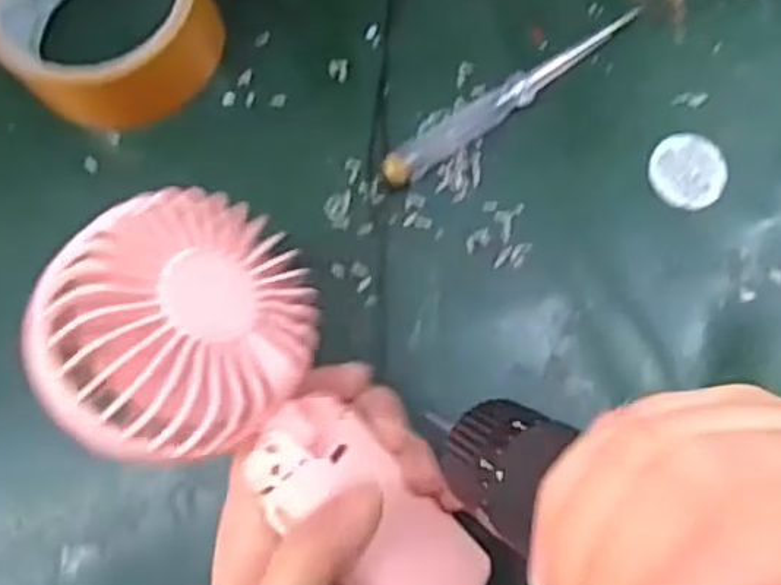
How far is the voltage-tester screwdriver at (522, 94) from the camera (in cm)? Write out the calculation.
Edges: (382, 177), (641, 10)
True size across the view ≈ 13.8 cm
Size in the image = √((641 − 382)² + (177 − 10)²) = 308 px
Focal length ≈ 900 px
Depth = focal length × true size / size in the image = 900 × 13.8 / 308 = 40.3 cm
